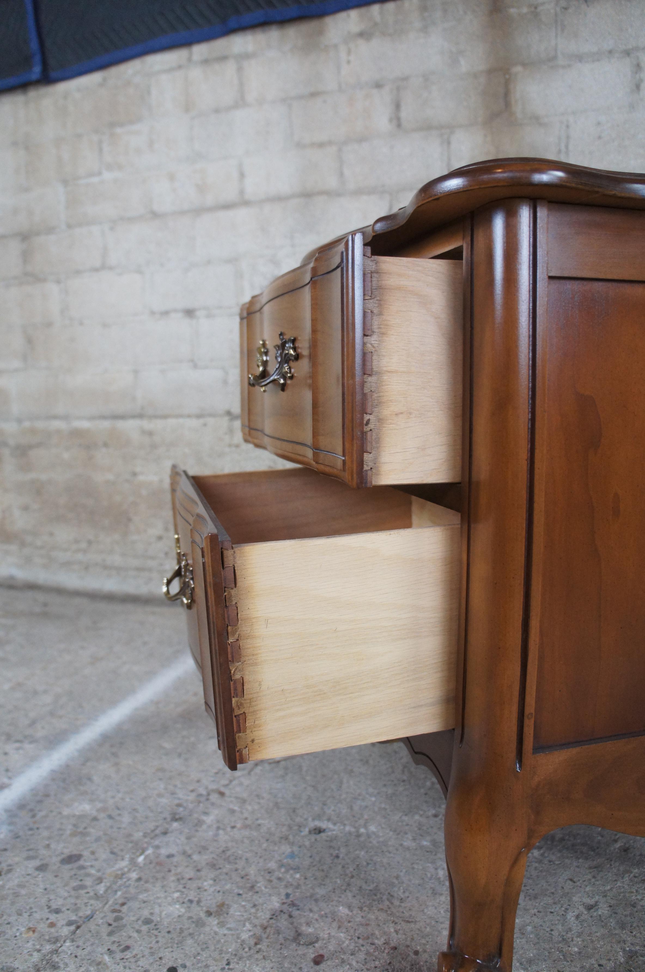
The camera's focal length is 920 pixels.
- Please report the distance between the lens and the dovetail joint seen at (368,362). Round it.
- In this image, the depth of the dovetail joint seen at (368,362) is roughly 0.62 metres.
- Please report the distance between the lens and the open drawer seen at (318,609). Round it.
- In this image, the depth of the open drawer seen at (318,609) is roughly 0.64 metres.
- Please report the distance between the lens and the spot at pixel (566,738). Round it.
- In this image, the depth of the spot at pixel (566,738) is roughly 0.65 metres.
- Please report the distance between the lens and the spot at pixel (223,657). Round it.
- In this image, the depth of the spot at pixel (223,657) is roughly 0.62 metres.
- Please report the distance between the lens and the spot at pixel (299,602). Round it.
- In this image, the depth of the spot at pixel (299,602) is roughly 0.64 metres.
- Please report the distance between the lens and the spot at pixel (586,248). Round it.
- In this image, the depth of the spot at pixel (586,248) is roughly 0.60 metres.
